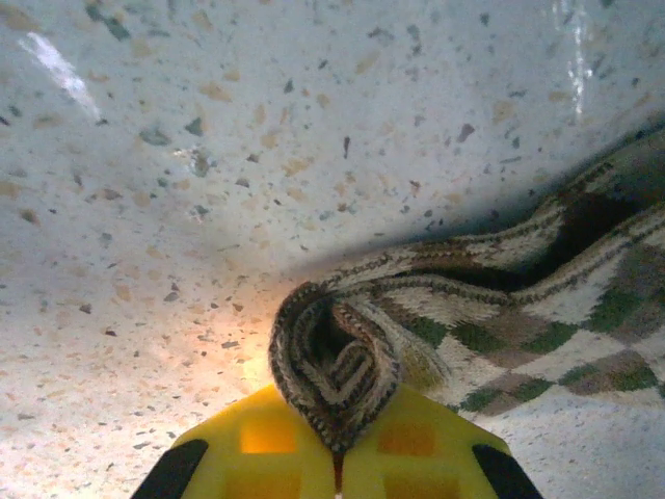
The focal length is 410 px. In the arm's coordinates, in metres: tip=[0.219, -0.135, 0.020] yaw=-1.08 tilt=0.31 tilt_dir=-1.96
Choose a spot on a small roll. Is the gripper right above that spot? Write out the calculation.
Small roll: pixel (334, 359)
Going straight down, the gripper lands at: (327, 349)
Gap right in the image ≈ -0.001 m
Gap up in the image ≈ 0.009 m, after correcting for the viewing angle (in raw pixels, the point is below the landing spot)
Image right, in the arm's axes = (cos(yaw), sin(yaw)) = (cos(-1.08), sin(-1.08)) = (0.471, -0.882)
Image up, in the arm's axes = (-sin(yaw), cos(yaw)) = (0.882, 0.471)
Move = gap right × image right + gap up × image up = -0.001 × (0.471, -0.882) + 0.009 × (0.882, 0.471) = (0.007, 0.005) m
Target = tip + move = (0.219, -0.135) + (0.007, 0.005) = (0.226, -0.130) m
Distance to move = √(0.007² + 0.005²) = 0.009 m
Lined up (within 0.02 m)? 0.009 < 0.02, so yes
